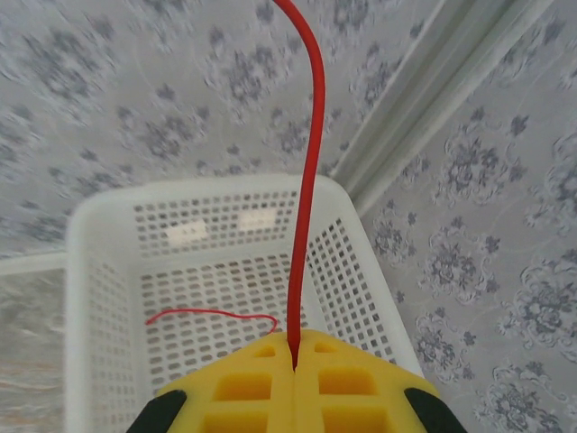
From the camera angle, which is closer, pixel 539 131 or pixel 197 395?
pixel 197 395

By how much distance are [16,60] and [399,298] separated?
36.4 centimetres

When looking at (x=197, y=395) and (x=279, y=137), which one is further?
(x=279, y=137)

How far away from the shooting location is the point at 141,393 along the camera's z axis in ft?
1.038

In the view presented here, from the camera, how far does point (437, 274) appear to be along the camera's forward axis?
0.316 meters

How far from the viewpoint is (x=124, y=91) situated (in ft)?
0.766

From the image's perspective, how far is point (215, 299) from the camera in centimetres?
38.5

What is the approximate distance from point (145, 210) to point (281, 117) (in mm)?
152

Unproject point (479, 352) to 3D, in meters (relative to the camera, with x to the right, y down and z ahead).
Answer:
(0.153, 0.109, 0.281)

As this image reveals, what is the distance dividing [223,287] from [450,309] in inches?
9.13

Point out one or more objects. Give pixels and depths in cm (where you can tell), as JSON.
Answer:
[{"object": "white perforated plastic basket", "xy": [207, 194], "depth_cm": 34.0}, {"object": "thin red cable", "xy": [314, 135]}]

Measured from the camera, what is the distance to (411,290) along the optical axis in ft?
1.153

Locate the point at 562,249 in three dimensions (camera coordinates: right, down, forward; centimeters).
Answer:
(17.0, 2.0, 21.7)

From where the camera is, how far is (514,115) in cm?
23.6

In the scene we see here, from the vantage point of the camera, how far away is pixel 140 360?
1.085 ft

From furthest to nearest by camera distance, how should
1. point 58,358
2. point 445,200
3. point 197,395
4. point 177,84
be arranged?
point 58,358 > point 445,200 > point 177,84 > point 197,395

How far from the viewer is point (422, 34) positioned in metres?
0.255

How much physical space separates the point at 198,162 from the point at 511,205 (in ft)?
0.829
